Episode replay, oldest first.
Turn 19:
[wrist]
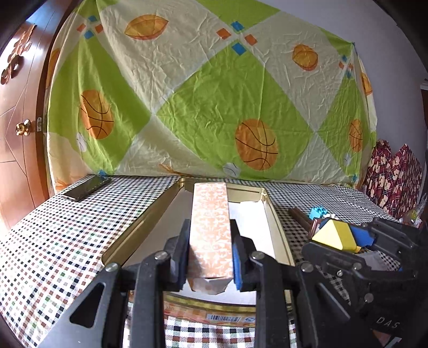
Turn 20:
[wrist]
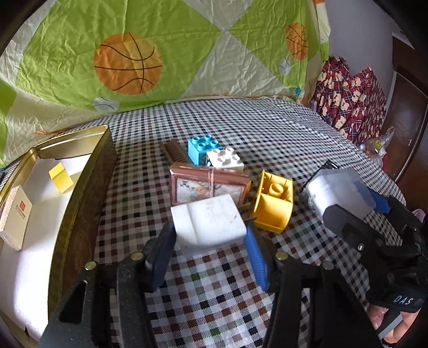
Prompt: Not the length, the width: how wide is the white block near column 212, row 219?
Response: About 4.6cm

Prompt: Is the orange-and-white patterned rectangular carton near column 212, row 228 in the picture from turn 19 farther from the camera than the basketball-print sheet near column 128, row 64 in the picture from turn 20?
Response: No

